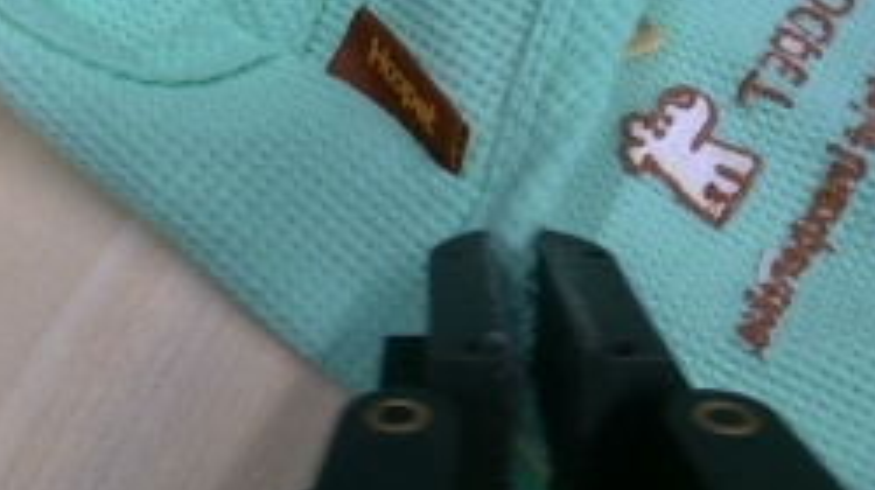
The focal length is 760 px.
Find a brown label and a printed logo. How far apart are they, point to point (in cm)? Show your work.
Brown label: pixel (400, 92), depth ≈ 11.3 cm
Printed logo: pixel (687, 152), depth ≈ 11.8 cm
Offset in the image plane ≈ 4.5 cm
Depth offset = 11.8 - 11.3 = 0.5 cm
Straight-line distance = √(offset in the image plane² + depth offset²) = √(4.5² + 0.5²) = 4.5 cm
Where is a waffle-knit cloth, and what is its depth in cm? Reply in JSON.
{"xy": [761, 40], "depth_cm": 12.8}
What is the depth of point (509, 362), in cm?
7.8
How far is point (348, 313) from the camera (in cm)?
10.0
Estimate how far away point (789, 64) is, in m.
0.127
